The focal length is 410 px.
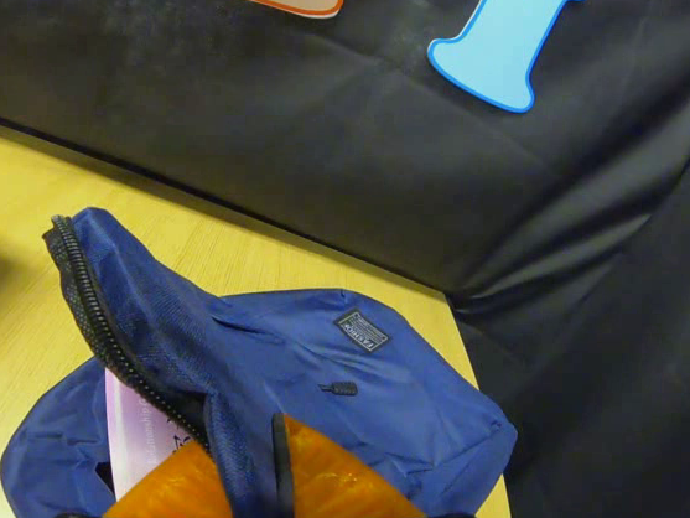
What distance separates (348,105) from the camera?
1.528 ft

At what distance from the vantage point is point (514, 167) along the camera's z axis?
53.3 centimetres

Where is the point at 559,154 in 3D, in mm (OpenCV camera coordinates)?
(329, -172, 520)

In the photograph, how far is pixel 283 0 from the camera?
0.365m

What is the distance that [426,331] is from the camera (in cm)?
59.8

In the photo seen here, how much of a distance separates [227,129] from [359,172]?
18.9 cm

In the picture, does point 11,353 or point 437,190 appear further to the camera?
point 437,190

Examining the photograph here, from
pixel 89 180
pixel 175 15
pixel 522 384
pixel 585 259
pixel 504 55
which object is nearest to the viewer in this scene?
pixel 175 15

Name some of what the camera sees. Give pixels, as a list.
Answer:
- schoolbag [265,368]
- pale pink book [129,424]

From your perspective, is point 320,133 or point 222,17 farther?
point 320,133

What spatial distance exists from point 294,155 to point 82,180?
31.8 centimetres

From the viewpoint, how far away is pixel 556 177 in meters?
0.545

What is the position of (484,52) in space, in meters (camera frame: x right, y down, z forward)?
(0.193, -0.291, 0.425)

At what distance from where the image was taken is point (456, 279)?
26.38 inches

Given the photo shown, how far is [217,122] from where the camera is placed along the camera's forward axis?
467 millimetres

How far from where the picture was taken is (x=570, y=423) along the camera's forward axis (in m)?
0.655

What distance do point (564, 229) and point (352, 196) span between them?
14.55 inches

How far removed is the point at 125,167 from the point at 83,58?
0.734 ft
